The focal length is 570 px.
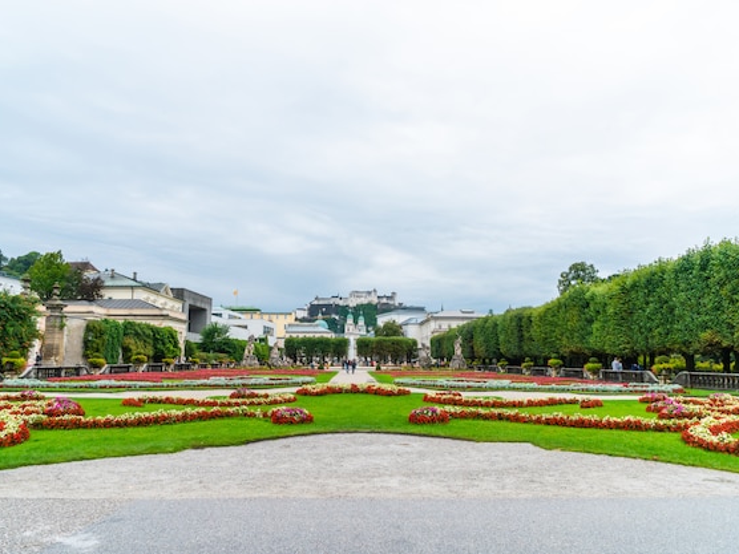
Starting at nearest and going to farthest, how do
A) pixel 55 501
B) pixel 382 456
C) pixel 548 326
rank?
pixel 55 501 → pixel 382 456 → pixel 548 326

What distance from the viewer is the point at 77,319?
48647 millimetres

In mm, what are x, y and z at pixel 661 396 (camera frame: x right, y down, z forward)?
(10418, 4275, 20458)

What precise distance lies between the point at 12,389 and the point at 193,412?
14.1 metres

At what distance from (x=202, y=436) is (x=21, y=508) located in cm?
544

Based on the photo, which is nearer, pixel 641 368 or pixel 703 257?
pixel 703 257

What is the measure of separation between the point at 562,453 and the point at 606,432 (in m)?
3.26

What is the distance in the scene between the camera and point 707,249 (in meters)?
36.1

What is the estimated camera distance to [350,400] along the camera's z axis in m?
20.4

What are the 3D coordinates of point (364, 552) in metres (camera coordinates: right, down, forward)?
(-0.05, 2.57, 5.30)

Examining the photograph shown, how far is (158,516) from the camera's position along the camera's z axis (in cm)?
643

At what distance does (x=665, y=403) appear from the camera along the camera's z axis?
54.7 feet

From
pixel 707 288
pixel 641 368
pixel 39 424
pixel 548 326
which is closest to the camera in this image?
pixel 39 424

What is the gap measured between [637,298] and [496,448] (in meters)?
34.5

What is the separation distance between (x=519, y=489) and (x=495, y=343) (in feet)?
210

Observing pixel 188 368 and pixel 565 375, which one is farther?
pixel 188 368

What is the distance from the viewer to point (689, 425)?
13313mm

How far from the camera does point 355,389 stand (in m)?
24.0

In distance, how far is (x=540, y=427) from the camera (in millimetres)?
14143

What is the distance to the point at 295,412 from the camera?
14.2m

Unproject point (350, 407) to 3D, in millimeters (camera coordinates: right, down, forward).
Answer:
(-619, 4146, 18055)

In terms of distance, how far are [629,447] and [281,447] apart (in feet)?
22.3

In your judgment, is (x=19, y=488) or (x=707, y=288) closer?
(x=19, y=488)
